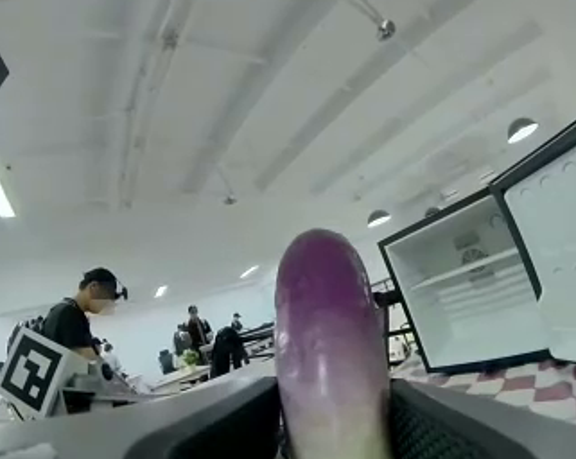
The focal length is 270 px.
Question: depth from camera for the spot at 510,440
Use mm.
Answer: 38

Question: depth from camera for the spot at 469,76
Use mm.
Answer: 3310

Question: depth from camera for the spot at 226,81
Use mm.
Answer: 2989

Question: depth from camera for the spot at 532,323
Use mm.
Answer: 611

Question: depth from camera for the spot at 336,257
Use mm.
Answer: 103

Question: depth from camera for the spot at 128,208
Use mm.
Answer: 4435

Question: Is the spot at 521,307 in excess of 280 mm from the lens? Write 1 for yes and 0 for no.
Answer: 1

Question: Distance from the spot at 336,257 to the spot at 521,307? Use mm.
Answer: 927

